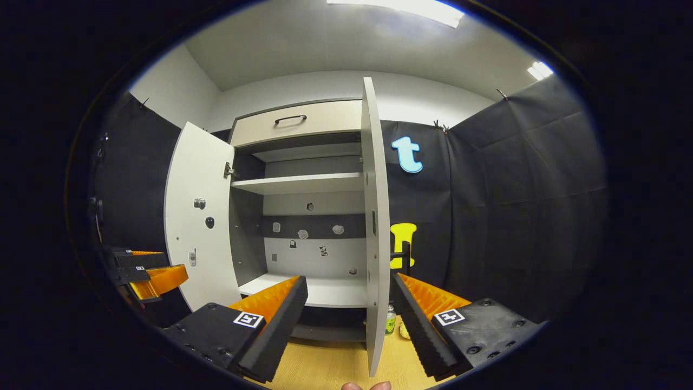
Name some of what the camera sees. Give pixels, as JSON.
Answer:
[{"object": "small bottle", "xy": [390, 319]}]

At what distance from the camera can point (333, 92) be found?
1.354 metres

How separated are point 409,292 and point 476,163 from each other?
0.959m

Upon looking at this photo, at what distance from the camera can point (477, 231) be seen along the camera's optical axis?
71.0 cm

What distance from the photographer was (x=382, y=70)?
4.676 ft

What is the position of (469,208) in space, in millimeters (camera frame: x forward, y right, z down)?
(781, 667, 56)

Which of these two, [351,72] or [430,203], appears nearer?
[430,203]

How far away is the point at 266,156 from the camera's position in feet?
2.006

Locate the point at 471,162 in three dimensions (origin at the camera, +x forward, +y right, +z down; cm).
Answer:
(76.8, 69.1, -23.0)

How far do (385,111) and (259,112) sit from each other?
33.87 inches

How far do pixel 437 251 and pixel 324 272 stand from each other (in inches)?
25.50

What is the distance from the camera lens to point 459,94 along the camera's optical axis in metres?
1.388

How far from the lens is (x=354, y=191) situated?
2.344 feet

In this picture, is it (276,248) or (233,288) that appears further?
(276,248)

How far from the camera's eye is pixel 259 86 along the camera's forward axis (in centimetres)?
130.5

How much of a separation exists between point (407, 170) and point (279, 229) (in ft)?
2.427

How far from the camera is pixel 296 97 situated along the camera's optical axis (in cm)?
133.0

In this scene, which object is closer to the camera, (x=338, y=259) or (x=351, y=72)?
(x=338, y=259)
